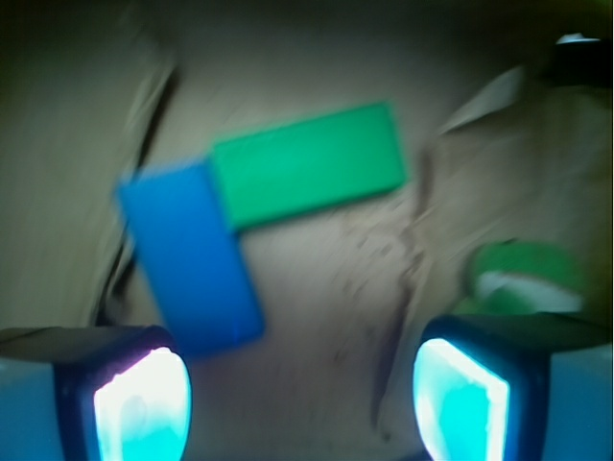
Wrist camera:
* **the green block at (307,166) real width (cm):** 2.8
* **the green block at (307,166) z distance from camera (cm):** 9.8
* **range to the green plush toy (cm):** 8.7
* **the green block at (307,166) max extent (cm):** 6.0
